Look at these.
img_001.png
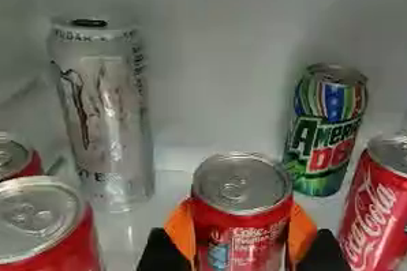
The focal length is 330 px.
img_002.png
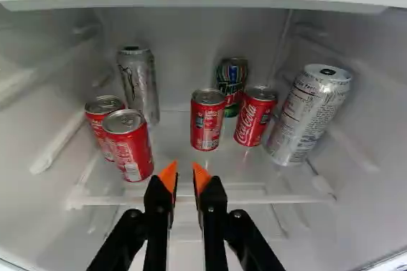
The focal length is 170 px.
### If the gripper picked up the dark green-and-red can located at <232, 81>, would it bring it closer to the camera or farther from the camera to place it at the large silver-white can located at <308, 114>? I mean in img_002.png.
closer

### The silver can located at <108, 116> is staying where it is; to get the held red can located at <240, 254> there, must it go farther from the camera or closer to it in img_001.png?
farther

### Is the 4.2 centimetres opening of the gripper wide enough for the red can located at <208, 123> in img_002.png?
Nope

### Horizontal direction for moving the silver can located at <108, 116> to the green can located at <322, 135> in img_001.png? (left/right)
right

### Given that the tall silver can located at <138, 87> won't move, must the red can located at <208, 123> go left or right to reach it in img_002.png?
left

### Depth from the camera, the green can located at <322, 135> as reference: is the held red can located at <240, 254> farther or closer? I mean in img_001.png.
closer

